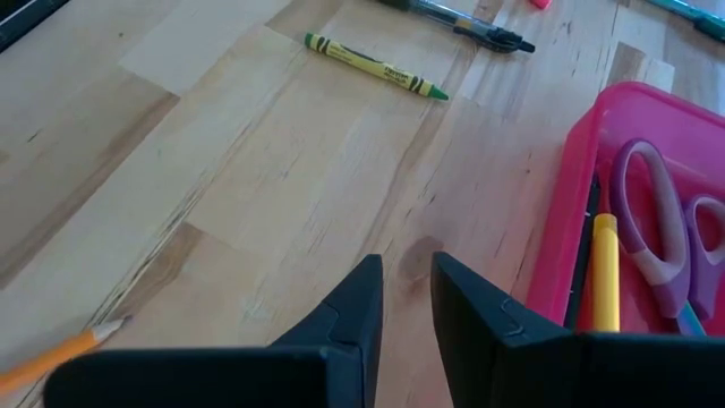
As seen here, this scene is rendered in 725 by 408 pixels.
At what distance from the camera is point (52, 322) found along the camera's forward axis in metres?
0.151

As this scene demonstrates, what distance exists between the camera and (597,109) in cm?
20.0

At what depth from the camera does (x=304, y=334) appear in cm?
6.1

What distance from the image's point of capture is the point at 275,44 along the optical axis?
0.722ft

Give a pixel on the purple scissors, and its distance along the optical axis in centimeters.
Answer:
(664, 231), 19.8 centimeters

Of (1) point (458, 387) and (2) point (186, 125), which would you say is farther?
(2) point (186, 125)

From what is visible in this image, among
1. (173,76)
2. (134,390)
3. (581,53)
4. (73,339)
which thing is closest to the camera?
(134,390)

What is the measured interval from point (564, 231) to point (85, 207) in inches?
9.34

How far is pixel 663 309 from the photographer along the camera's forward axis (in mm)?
183

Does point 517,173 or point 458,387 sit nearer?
point 458,387

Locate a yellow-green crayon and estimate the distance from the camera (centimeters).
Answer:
(374, 65), 21.6 centimeters

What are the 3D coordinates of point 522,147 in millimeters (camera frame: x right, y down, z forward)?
(91, -35, 216)

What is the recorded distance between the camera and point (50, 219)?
166 millimetres

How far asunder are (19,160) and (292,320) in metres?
0.152

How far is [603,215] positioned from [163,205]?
22.3cm

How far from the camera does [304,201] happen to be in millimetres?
185

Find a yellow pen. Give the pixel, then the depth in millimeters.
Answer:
(603,272), 180 millimeters

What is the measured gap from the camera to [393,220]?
0.618ft

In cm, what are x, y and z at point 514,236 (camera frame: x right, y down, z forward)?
(7.7, 1.5, 19.4)
